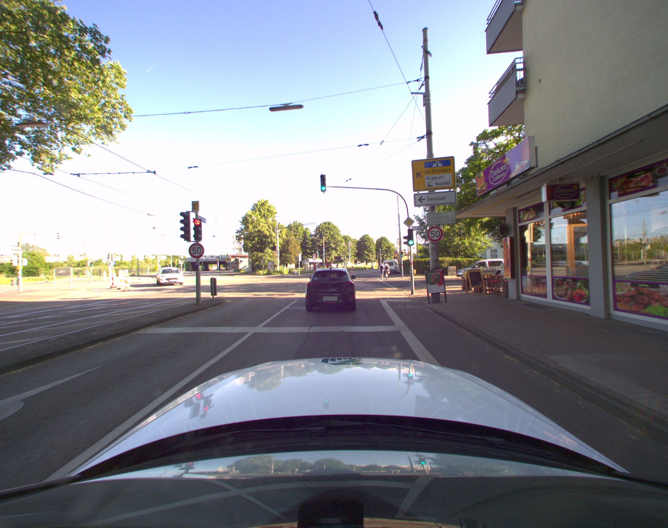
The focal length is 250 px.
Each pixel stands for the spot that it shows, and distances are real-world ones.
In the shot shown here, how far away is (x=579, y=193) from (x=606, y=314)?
2.87m

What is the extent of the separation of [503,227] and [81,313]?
14.9 m

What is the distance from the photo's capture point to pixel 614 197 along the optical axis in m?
5.31

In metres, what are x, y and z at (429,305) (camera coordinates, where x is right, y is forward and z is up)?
(3.24, 8.87, -1.52)

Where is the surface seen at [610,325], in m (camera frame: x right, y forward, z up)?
(5.37, 4.94, -1.23)

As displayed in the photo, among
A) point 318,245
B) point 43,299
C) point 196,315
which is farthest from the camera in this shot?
point 318,245

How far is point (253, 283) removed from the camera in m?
23.6

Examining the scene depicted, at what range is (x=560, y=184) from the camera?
18.8 ft

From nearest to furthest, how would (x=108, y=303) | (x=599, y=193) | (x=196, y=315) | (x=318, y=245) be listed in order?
(x=599, y=193), (x=196, y=315), (x=108, y=303), (x=318, y=245)

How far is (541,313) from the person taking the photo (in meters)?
6.25

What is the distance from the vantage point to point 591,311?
19.0 feet

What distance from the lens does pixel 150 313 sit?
24.9 feet

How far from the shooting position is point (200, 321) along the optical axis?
6848mm

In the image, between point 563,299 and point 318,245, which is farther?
point 318,245

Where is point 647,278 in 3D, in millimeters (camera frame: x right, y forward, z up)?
(5909, 4778, -292)

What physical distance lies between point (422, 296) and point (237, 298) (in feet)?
28.1

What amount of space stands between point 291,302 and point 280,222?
48.8 metres

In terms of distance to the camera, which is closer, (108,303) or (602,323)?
(602,323)

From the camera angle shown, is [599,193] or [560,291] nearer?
[599,193]

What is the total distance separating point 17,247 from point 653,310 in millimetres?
38193

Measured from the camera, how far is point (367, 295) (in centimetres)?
1239

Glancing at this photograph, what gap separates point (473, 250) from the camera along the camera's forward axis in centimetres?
3114

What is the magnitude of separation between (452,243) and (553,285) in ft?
74.6
